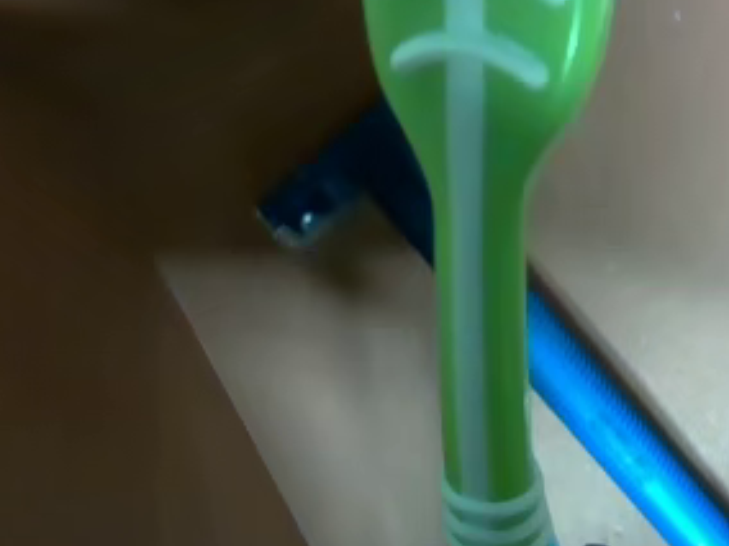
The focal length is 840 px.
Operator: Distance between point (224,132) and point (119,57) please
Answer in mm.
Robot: 19 mm
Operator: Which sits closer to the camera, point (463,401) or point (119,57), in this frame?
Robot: Point (463,401)
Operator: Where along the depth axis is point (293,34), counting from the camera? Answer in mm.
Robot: 142 mm
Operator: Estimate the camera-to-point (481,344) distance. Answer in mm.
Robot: 66 mm
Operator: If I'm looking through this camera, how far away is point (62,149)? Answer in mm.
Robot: 133 mm
